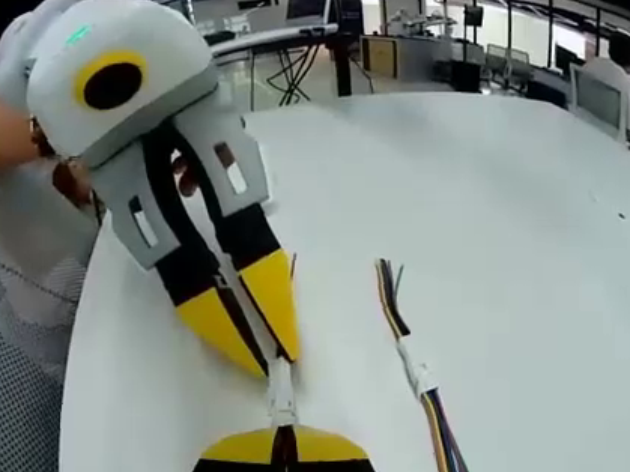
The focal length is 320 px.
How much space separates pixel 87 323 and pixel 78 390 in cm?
5.8

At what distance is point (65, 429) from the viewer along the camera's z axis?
0.391 ft

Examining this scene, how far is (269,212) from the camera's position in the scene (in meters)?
0.276

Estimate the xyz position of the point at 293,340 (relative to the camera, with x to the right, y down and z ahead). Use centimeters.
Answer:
(-0.9, 4.5, 13.3)

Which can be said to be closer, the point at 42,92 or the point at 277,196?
the point at 42,92

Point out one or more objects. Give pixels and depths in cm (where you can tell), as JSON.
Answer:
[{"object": "white connector", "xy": [417, 372], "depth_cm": 14.3}, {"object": "white table", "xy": [567, 254]}]

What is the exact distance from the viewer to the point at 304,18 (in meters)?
0.586

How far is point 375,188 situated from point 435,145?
15.7cm

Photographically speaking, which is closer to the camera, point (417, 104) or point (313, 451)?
point (313, 451)

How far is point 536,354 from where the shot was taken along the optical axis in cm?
14.9

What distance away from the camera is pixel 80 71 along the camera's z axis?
0.257 ft

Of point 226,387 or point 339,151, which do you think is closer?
point 226,387

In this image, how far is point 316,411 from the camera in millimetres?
137

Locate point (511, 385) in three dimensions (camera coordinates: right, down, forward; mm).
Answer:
(112, 75, 137)

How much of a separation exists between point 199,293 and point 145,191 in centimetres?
5.6

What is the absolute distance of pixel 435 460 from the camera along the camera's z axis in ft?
0.367

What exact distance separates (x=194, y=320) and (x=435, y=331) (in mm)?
132

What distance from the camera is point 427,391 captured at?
0.439ft
